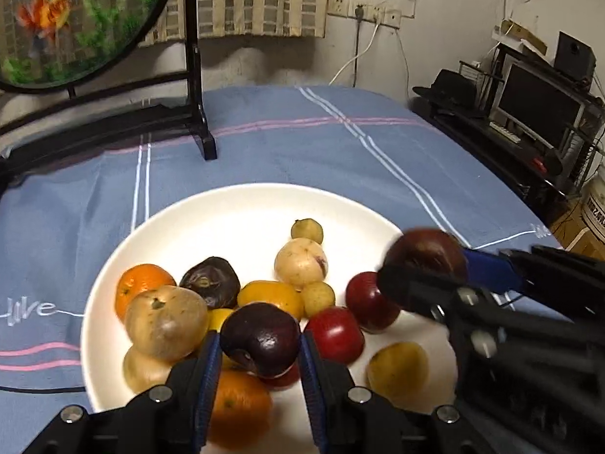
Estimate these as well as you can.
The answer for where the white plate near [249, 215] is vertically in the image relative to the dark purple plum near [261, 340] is up.
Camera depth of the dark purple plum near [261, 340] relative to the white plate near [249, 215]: closer.
